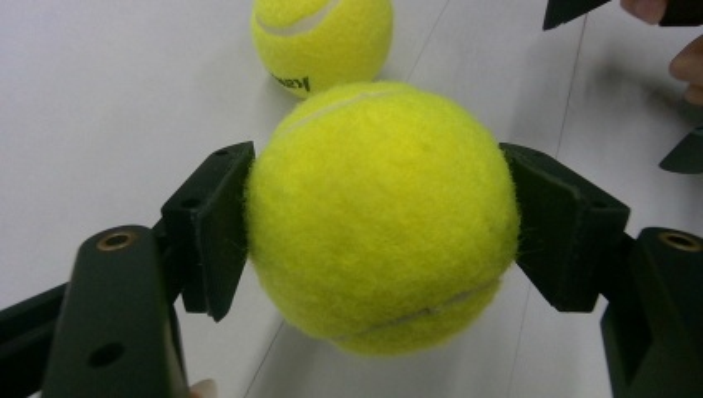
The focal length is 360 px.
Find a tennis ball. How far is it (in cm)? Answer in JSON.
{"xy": [383, 223], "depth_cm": 7.0}
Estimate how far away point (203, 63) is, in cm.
19.7
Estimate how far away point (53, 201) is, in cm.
15.1
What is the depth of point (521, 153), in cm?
9.5
